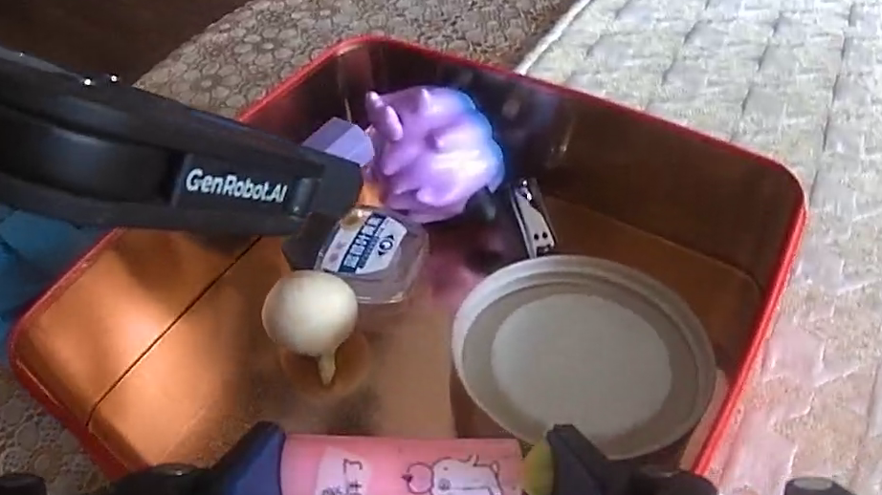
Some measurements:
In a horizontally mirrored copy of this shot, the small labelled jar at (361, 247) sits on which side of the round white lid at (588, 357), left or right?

right

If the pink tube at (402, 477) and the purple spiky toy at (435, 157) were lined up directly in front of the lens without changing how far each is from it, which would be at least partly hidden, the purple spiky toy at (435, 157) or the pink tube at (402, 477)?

the purple spiky toy

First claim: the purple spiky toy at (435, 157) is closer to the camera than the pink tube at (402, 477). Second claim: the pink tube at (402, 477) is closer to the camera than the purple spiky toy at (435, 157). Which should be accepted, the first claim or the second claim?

the second claim

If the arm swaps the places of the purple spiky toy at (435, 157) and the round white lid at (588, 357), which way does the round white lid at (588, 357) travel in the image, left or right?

left

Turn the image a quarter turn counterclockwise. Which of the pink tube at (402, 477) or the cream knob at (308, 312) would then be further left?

the cream knob

